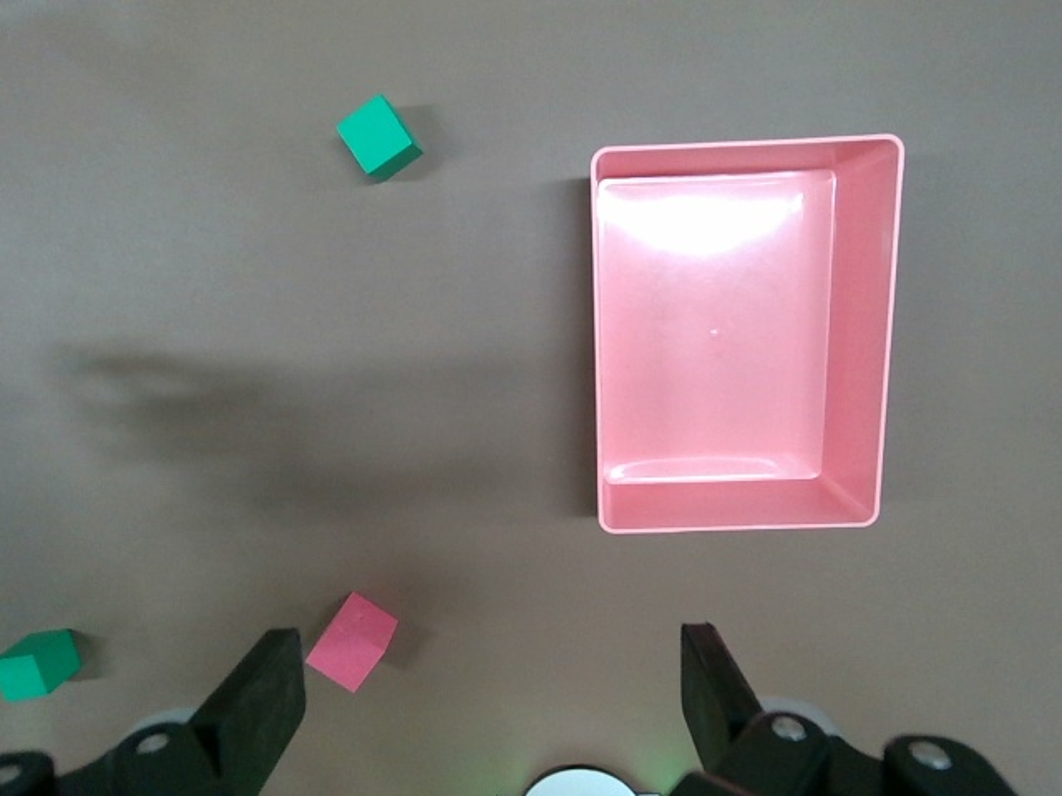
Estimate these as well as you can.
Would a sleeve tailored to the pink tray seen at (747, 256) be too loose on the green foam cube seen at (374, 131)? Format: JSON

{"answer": "yes"}

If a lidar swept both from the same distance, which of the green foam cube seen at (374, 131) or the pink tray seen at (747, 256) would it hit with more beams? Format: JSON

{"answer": "the pink tray"}

